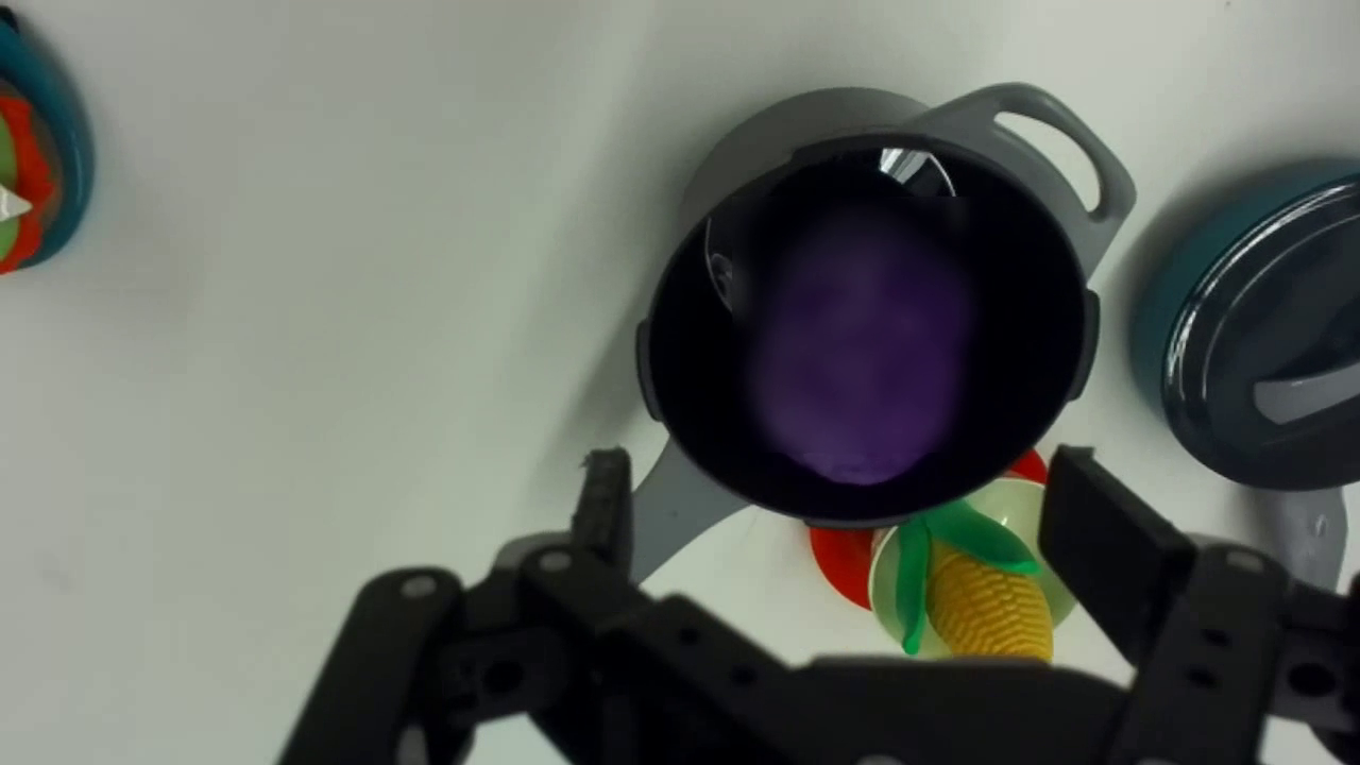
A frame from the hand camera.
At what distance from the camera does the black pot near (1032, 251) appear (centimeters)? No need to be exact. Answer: 20
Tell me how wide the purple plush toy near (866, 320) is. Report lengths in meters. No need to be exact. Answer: 0.06
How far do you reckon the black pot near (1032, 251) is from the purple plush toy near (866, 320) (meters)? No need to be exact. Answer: 0.05
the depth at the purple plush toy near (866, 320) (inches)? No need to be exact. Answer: 8
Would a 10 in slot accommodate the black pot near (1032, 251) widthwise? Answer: yep
